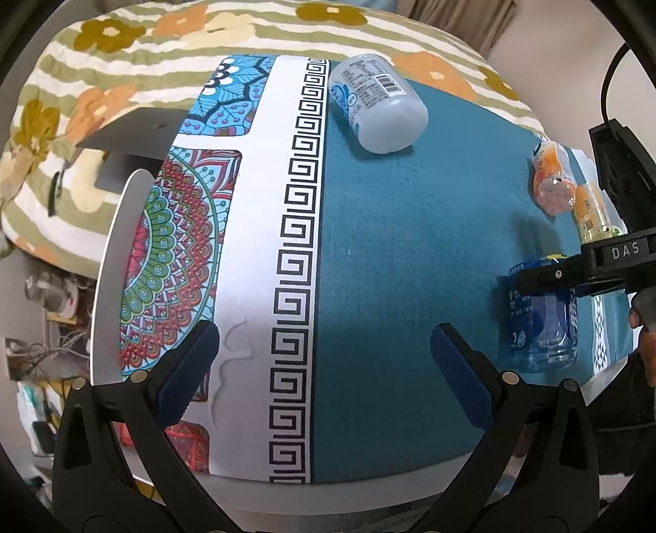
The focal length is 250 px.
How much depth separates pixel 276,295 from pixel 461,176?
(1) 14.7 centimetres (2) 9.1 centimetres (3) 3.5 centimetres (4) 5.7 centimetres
4
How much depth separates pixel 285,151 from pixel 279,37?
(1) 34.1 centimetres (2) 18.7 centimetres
1
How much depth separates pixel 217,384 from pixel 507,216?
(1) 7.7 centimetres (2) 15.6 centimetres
1
